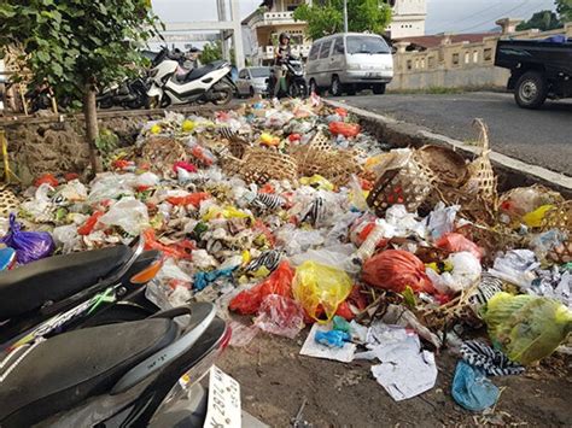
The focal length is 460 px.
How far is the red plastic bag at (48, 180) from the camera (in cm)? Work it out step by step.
Endpoints: (34, 182), (58, 182)
Actual span ≈ 28.0 cm
Span in pixels = 58 - 34 = 24 px
Distance = focal length × actual span / span in pixels = 460 × 28.0 / 24 = 536.7 cm
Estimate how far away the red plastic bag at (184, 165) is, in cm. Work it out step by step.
Endpoints: (173, 165), (196, 167)
Actual span ≈ 27.0 cm
Span in pixels = √((196 - 173)² + (167 - 165)²) = 23 px
Distance = focal length × actual span / span in pixels = 460 × 27.0 / 23 = 540.0 cm
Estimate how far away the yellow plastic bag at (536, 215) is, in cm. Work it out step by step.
Endpoints: (523, 223), (554, 206)
Actual span ≈ 25.3 cm
Span in pixels = √((554 - 523)² + (223 - 206)²) = 35 px
Distance = focal length × actual span / span in pixels = 460 × 25.3 / 35 = 332.5 cm
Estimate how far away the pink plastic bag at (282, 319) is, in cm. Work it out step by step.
Endpoints: (258, 309), (305, 325)
Actual span ≈ 27.4 cm
Span in pixels = √((305 - 258)² + (325 - 309)²) = 50 px
Distance = focal length × actual span / span in pixels = 460 × 27.4 / 50 = 252.1 cm
